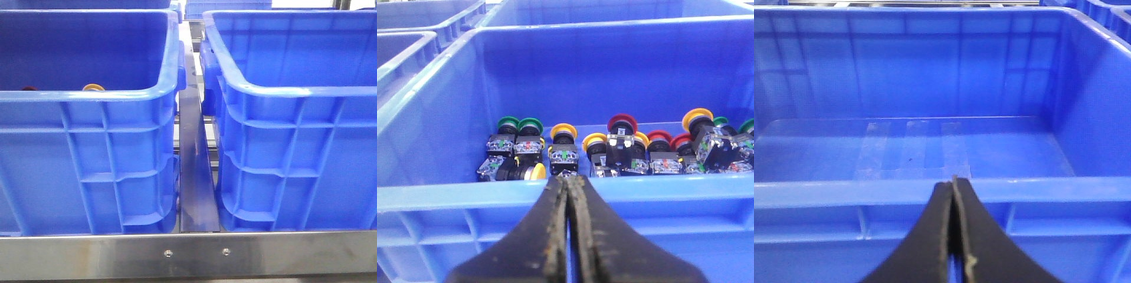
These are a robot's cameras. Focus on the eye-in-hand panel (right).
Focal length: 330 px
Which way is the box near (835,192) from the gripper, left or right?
Left.
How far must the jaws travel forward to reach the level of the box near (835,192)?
About 1.1 inches.
